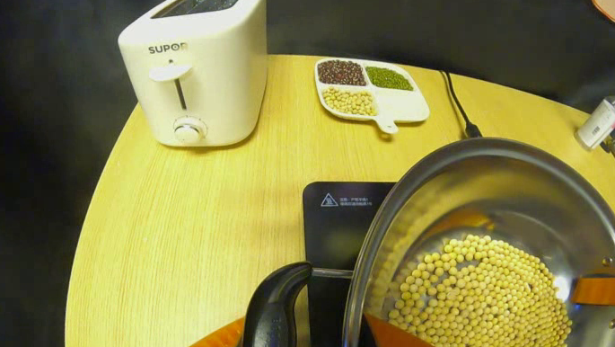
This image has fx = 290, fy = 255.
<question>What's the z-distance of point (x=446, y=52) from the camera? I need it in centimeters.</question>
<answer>Depth: 43.4 cm.</answer>
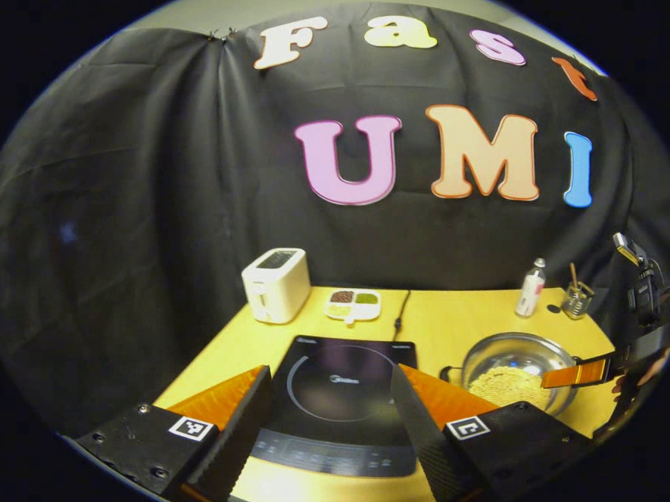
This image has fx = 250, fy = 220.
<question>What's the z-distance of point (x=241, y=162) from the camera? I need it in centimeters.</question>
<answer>Depth: 73.9 cm.</answer>
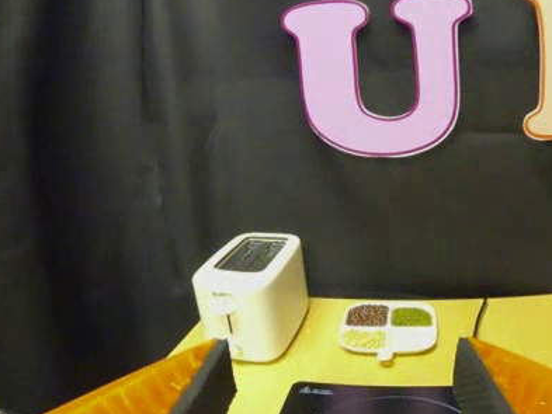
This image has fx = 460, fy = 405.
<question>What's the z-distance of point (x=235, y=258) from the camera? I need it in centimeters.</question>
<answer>Depth: 70.5 cm.</answer>
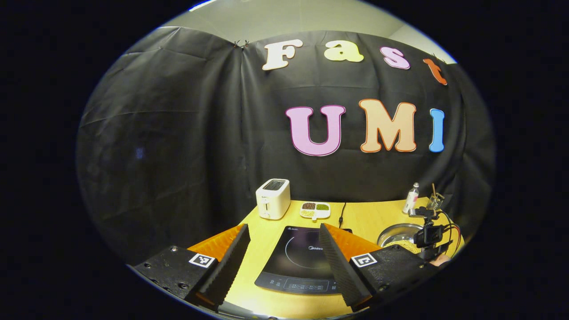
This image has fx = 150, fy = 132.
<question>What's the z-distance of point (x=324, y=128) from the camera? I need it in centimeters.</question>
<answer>Depth: 68.5 cm.</answer>
